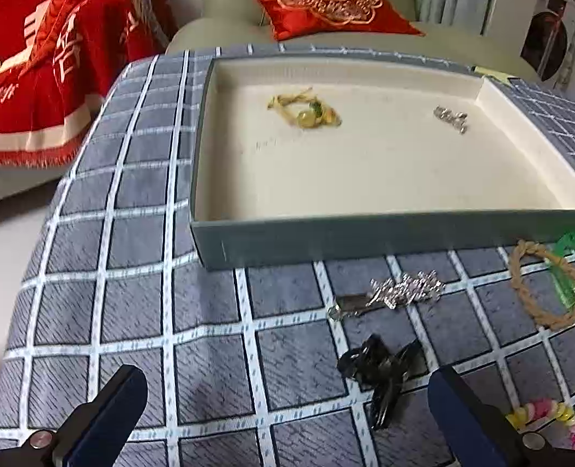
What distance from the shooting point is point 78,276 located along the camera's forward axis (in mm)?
159

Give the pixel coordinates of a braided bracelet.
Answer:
(549, 283)

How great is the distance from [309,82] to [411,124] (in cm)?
10.6

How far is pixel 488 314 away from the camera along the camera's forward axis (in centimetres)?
15.1

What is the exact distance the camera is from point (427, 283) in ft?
0.520

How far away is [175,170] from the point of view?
8.54 inches

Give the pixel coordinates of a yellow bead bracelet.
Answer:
(307, 111)

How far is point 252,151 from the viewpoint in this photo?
0.225 meters

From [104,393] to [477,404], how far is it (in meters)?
0.109

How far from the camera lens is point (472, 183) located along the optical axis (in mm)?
215

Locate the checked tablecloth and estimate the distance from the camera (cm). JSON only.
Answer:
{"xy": [217, 378], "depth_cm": 12.9}

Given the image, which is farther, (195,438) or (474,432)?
(195,438)

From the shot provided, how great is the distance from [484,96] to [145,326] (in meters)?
0.384

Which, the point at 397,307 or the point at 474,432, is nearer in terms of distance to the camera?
the point at 474,432

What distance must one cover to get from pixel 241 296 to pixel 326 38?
75.1 centimetres

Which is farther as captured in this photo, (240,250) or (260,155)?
(260,155)

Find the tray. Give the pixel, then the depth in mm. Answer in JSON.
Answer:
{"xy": [391, 234], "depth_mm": 158}

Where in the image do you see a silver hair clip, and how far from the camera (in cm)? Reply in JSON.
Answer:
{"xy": [391, 291], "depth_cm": 15.3}

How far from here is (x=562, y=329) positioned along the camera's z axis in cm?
14.4

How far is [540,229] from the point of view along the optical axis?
0.171 metres

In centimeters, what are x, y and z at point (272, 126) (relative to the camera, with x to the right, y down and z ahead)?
(-1.1, -8.1, 24.6)

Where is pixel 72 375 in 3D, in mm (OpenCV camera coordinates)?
(-102, 64, 125)
